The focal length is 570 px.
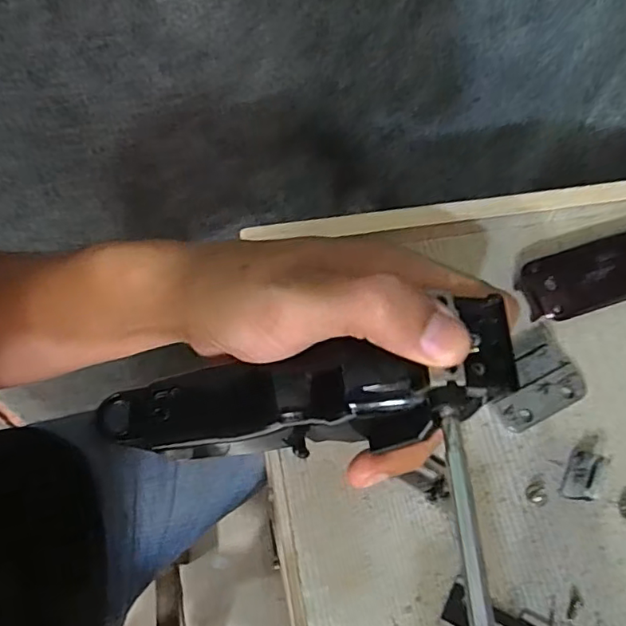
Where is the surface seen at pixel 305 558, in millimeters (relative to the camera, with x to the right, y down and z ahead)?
(-3, 104, 226)

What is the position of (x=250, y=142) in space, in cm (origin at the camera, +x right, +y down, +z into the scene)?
(-5.9, -15.3, 54.3)

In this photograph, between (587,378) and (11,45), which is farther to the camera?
(11,45)

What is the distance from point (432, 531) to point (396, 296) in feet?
0.39

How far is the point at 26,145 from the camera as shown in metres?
0.49

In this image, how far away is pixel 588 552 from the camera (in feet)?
0.76

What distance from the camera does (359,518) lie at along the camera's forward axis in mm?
236

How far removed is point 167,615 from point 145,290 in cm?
84.7

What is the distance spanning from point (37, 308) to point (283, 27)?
29.5 cm

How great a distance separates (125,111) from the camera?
49.0cm

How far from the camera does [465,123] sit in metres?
0.58

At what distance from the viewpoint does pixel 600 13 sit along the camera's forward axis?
510mm

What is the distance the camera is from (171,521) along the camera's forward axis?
555 mm

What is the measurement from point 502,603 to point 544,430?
8.0cm

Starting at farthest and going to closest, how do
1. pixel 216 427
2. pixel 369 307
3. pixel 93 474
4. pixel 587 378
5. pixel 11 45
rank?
pixel 93 474 > pixel 11 45 > pixel 587 378 > pixel 216 427 > pixel 369 307

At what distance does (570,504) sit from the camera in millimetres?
241

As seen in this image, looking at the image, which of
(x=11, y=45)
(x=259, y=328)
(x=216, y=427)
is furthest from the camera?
(x=11, y=45)

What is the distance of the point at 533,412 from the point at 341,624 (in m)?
0.13

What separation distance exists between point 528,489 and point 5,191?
0.50m

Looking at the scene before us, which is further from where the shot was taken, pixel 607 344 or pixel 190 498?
pixel 190 498

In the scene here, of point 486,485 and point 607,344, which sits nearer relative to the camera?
point 486,485

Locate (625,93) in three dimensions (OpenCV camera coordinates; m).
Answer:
(0.252, -0.173, 0.492)

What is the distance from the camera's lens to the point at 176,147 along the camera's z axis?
0.53 meters
